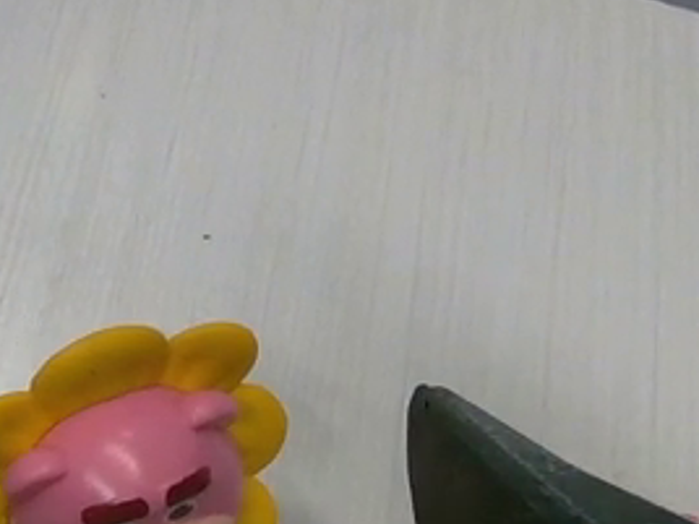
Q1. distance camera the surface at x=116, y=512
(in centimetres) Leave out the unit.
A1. 13.6

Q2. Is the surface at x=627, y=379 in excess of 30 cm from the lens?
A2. no

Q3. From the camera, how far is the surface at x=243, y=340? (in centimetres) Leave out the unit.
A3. 15.5

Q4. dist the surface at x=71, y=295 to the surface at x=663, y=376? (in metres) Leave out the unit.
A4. 0.131

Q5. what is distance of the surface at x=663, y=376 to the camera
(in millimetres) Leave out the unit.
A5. 238

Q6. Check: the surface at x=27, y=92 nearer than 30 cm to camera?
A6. yes

